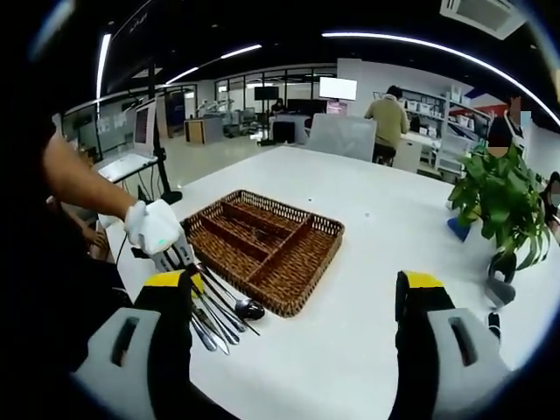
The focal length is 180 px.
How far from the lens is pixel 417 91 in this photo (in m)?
3.324

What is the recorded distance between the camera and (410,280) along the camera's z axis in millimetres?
80

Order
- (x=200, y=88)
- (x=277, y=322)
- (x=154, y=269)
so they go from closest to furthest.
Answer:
1. (x=277, y=322)
2. (x=154, y=269)
3. (x=200, y=88)

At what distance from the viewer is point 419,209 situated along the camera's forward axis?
2.055ft

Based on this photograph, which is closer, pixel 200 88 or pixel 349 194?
pixel 349 194

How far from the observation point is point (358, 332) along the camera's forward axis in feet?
0.779

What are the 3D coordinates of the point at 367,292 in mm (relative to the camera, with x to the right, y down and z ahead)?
(162, 200, 320)

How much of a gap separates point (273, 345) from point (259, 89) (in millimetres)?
4627

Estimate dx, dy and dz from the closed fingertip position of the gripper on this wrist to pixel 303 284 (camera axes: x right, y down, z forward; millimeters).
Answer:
(15, 119, 205)

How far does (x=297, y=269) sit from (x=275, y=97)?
444.6 centimetres

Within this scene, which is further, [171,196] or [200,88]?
[200,88]

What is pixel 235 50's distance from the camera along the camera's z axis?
139.71 inches

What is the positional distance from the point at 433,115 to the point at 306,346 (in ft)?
16.606

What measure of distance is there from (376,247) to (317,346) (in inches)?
12.66

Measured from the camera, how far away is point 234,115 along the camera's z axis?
5289mm

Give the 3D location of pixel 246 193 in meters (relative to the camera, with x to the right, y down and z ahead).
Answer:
(-0.137, -0.007, 0.576)

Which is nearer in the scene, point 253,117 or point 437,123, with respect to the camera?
point 437,123

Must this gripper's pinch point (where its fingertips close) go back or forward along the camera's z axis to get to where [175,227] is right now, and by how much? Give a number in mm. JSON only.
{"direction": "forward", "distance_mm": 95}

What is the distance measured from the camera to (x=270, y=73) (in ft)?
16.512

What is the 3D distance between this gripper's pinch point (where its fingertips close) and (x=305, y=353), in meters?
0.203

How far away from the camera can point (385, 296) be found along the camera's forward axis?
0.305 metres

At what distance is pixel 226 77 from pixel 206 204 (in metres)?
6.653

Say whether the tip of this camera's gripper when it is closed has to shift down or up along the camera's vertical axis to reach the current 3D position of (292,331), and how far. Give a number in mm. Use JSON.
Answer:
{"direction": "down", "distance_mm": 168}

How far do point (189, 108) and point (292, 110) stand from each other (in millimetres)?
3783

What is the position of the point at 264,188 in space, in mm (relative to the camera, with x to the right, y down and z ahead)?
(-95, -28, 706)

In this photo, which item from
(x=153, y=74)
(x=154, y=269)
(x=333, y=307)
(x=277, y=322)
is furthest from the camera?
(x=153, y=74)

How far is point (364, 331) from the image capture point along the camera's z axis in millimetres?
237
